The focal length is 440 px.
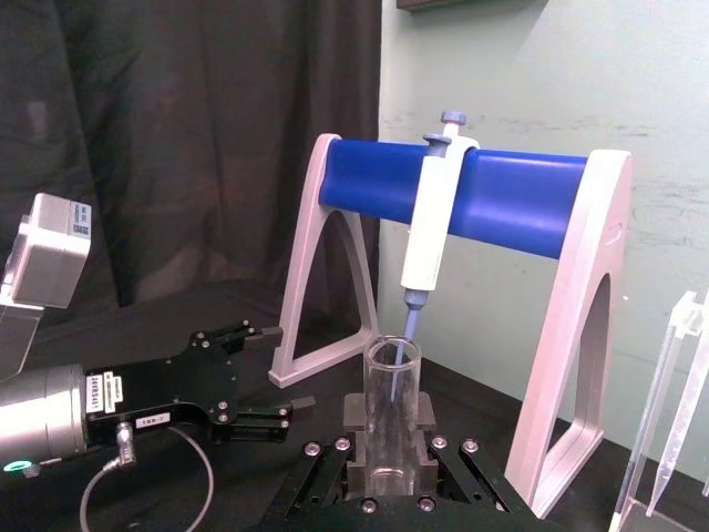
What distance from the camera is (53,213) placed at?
7.96 inches

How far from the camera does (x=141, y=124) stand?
25.17 inches

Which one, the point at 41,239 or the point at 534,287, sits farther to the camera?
the point at 534,287

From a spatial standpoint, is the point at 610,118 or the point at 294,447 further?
the point at 610,118

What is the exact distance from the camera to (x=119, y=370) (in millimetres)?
302

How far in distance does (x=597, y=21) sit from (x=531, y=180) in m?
0.44

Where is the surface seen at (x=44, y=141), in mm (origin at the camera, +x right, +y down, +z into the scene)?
(-396, -161, 554)

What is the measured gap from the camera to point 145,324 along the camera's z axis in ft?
2.11

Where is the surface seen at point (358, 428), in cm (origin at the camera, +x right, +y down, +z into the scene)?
(0.2, 5.4, 14.5)

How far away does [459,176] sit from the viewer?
1.129 feet

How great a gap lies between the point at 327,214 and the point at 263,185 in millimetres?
347

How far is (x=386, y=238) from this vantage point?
916 millimetres

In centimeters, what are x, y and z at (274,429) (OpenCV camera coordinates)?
(-5.7, 11.6, 31.1)

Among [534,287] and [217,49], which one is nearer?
[217,49]

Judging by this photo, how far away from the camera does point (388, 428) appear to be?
0.459 feet

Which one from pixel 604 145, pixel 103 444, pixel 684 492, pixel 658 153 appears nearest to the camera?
pixel 103 444

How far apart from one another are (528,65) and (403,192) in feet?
1.41

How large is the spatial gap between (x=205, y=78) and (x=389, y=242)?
0.46 meters

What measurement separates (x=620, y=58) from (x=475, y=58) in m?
0.21

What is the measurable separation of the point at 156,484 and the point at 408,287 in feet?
0.88

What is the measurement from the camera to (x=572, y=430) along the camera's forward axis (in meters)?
0.41

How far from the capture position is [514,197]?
12.29 inches

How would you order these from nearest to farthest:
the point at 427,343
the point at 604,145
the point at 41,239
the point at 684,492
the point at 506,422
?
the point at 41,239
the point at 684,492
the point at 506,422
the point at 604,145
the point at 427,343
